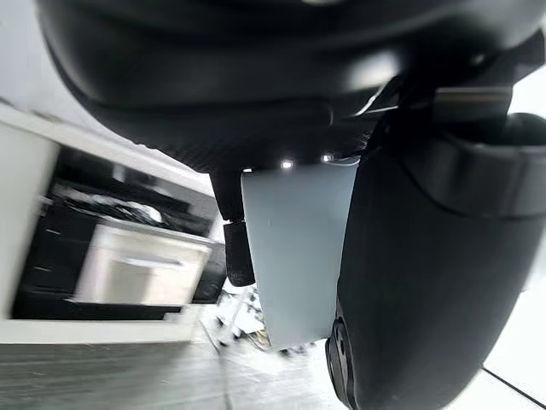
* **pixel (189, 37) depth:** 1.8 inches
* **lens-to-pixel (473, 333) distance:** 2.4 inches
* **pixel (378, 124) camera range:** 2.4 inches
* **pixel (141, 243) depth from viewpoint:** 33.7 inches
* **pixel (328, 345) depth estimate:** 3.7 inches
